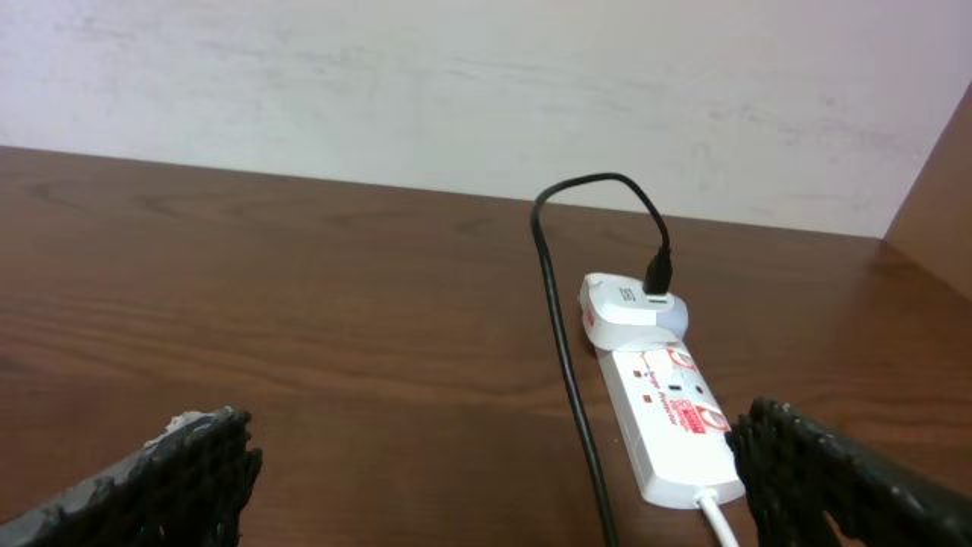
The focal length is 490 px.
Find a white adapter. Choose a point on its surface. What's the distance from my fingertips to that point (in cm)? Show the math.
Where the fingertips would meet: pixel (480, 452), depth ≈ 9.5 cm
White adapter: pixel (635, 321), depth ≈ 34.5 cm
Forward = object depth − fingertip depth = 34.5 − 9.5 = 25.0 cm
Right of the fingertips ≈ 10.8 cm
Down from the fingertips ≈ 0.0 cm
Distance = √(forward² + right² + down²) = √(25.0² + 10.8² + 0.0²) = 27.2 cm
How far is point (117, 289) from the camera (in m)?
0.385
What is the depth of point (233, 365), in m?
0.328
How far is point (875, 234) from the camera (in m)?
0.680
